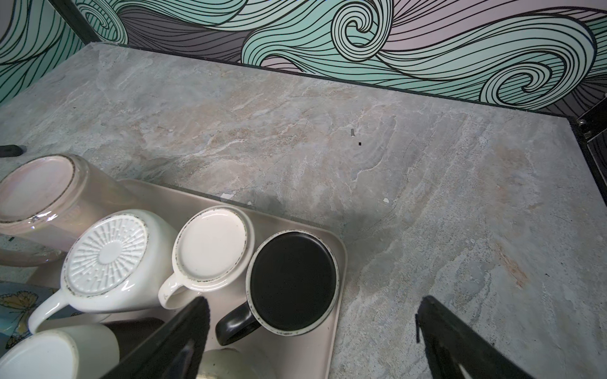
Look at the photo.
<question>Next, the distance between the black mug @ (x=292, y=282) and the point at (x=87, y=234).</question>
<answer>About 209 mm</answer>
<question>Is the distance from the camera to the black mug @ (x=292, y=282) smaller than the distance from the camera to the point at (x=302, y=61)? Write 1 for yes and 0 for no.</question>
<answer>1</answer>
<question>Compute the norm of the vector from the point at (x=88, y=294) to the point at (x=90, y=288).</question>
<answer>About 4 mm</answer>
